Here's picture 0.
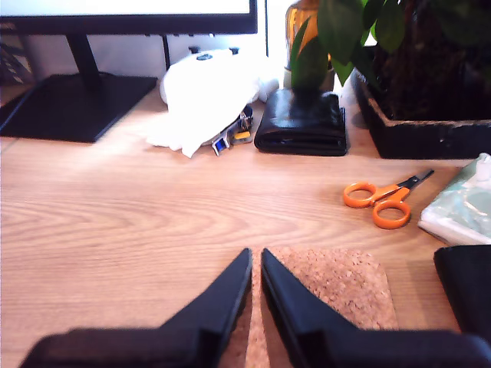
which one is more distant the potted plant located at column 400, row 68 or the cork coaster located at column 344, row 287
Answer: the potted plant
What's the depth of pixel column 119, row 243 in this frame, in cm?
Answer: about 27.0 centimetres
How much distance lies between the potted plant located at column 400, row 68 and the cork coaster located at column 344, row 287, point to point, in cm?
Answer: about 24.7 centimetres
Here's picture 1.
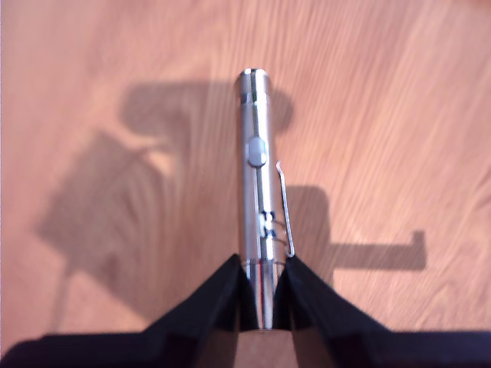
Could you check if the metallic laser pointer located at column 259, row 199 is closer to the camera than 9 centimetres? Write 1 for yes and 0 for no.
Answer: 0
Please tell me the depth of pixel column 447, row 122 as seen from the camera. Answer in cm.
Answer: about 17.6 centimetres
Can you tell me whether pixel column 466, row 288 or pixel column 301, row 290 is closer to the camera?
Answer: pixel column 301, row 290
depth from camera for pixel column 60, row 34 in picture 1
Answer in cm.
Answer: about 20.7 centimetres
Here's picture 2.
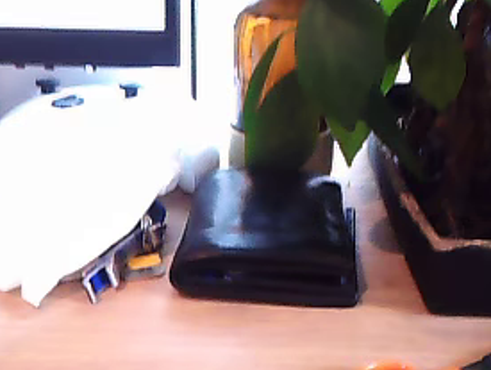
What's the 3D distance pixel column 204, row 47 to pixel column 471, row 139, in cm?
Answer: about 25.2 centimetres
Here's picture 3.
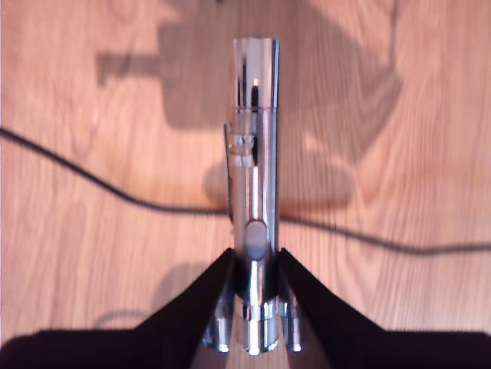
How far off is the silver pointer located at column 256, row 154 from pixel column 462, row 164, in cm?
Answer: about 22.0 centimetres
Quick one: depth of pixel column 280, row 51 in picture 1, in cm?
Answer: about 18.9 centimetres
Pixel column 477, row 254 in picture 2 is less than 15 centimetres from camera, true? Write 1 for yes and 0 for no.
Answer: 0
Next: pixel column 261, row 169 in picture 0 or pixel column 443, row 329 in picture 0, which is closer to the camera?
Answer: pixel column 443, row 329 in picture 0
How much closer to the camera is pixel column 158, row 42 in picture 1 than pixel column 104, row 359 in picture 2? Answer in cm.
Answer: 15.6 centimetres
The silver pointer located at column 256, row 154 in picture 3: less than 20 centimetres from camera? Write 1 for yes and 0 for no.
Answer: 1
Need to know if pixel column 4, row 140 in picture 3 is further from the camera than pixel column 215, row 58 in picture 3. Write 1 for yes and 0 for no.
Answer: 0
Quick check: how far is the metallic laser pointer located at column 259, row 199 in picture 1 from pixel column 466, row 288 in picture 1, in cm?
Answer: about 12.4 centimetres
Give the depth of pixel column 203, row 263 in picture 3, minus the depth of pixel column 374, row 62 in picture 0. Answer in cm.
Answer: -16.6 centimetres
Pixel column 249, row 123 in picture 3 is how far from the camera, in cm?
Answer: about 10.7 centimetres
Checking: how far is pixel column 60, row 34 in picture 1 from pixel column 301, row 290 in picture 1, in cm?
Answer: about 20.8 centimetres
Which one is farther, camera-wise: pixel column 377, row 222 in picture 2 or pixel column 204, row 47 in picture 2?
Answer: pixel column 204, row 47 in picture 2
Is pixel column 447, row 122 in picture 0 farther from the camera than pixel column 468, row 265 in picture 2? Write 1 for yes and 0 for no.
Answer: 0
